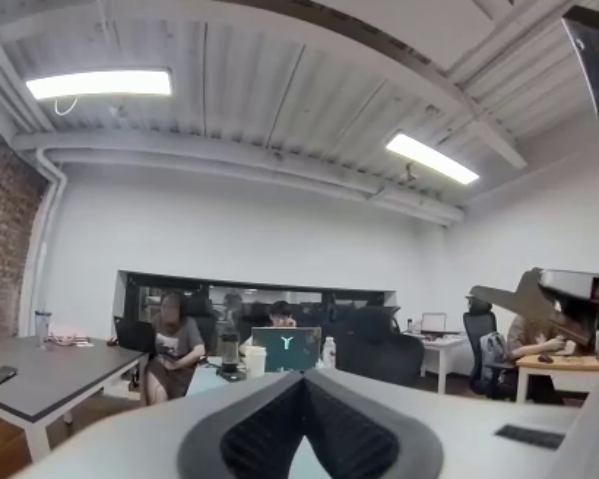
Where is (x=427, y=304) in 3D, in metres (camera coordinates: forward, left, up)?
(3.025, -1.956, -0.951)

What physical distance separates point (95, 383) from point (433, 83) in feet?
8.222

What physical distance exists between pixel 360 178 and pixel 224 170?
1.379 metres

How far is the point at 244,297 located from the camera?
2.364 m

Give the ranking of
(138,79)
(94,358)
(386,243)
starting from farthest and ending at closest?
1. (386,243)
2. (138,79)
3. (94,358)

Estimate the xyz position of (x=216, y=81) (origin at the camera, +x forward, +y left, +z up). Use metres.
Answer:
(1.590, 0.665, 1.352)

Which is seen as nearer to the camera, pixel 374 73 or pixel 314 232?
pixel 374 73

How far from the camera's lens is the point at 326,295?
2.729m

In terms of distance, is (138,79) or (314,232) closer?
(138,79)

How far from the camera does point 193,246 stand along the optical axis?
7.162 ft

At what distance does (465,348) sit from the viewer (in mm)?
2402

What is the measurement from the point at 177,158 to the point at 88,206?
1.207m

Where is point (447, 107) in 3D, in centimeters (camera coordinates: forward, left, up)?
(146.5, -117.5, 106.5)

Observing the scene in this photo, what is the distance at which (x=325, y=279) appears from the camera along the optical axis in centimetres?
262.1

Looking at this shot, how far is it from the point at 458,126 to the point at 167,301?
3.146m

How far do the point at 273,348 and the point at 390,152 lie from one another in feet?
8.048

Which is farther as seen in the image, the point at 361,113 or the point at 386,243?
the point at 386,243

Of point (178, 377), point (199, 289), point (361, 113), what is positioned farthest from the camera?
point (199, 289)

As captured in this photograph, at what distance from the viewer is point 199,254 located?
2.184 meters

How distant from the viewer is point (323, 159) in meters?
2.674

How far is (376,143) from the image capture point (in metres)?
2.351

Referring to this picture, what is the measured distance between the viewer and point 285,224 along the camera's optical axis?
102.94 inches

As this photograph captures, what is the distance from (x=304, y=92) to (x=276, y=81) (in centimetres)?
26.1
